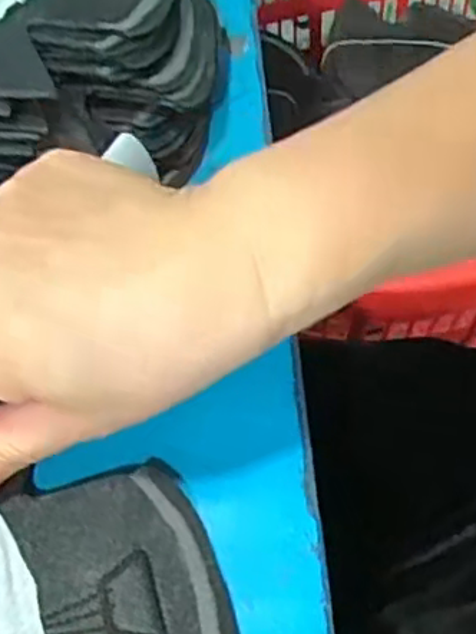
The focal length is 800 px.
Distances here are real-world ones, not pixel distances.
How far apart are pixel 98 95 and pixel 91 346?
0.495ft

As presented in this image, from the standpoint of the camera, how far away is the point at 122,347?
0.717ft

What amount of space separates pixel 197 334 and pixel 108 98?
15.0 cm

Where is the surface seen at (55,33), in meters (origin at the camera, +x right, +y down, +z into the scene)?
(-0.071, -0.110, 0.319)

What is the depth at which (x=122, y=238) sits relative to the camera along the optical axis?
22.8 centimetres

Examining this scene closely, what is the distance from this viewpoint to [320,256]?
231 millimetres

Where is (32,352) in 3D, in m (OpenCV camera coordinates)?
(-0.055, 0.010, 0.215)

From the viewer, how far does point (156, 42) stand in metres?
0.332

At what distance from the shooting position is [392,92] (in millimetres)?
265

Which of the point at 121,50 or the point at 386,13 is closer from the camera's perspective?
the point at 121,50

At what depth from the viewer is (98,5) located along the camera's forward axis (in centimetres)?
33.0

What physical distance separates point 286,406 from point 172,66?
150 millimetres

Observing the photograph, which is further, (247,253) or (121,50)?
(121,50)

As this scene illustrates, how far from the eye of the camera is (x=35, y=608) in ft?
0.792

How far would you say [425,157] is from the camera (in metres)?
0.245

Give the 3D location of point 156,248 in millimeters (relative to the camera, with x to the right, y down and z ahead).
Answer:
(-23, -19, 226)

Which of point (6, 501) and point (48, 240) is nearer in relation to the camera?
point (48, 240)

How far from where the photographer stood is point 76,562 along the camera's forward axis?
0.818 feet

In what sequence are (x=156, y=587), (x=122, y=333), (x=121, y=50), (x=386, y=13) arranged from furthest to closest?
(x=386, y=13)
(x=121, y=50)
(x=156, y=587)
(x=122, y=333)

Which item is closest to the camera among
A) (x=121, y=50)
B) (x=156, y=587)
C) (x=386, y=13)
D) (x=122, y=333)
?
(x=122, y=333)

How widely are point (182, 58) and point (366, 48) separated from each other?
1.592 ft

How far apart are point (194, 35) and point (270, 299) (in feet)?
0.575

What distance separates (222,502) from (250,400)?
0.131 feet
